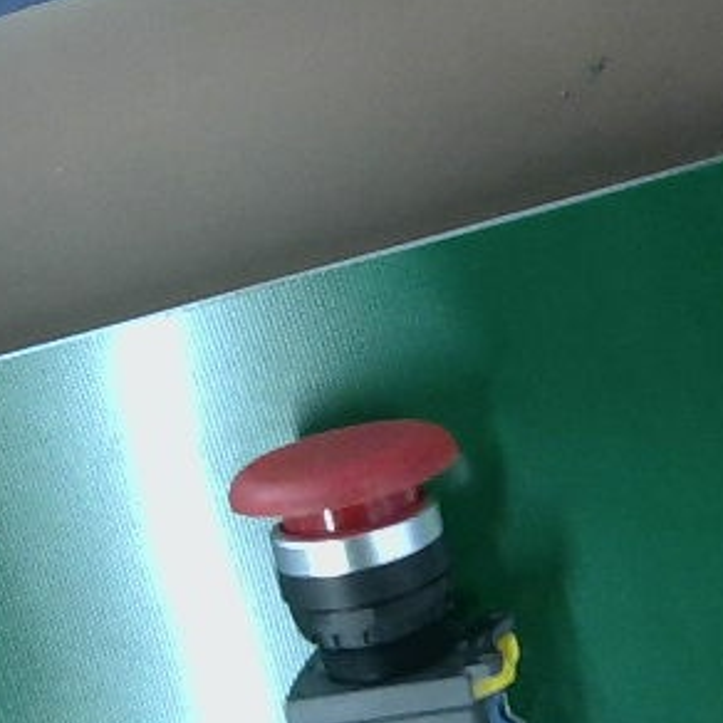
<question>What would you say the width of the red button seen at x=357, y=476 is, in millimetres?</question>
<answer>approximately 18 mm</answer>
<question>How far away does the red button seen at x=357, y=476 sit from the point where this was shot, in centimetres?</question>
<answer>approximately 18.7 cm</answer>
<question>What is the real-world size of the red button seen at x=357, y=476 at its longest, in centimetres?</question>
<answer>approximately 3.9 cm</answer>
